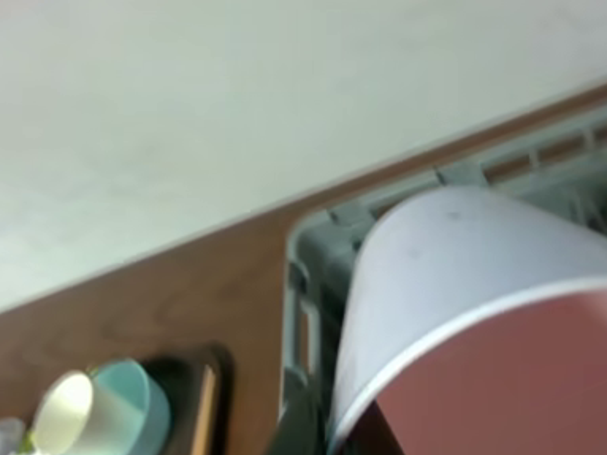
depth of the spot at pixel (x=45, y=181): 62.8 centimeters.
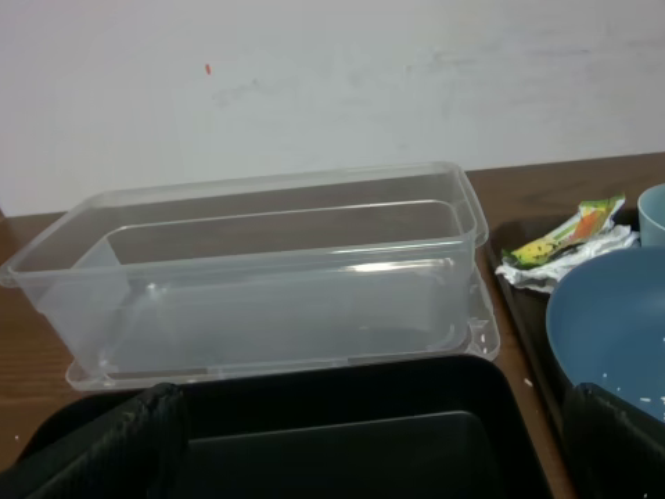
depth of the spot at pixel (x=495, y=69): 53.4 centimeters.
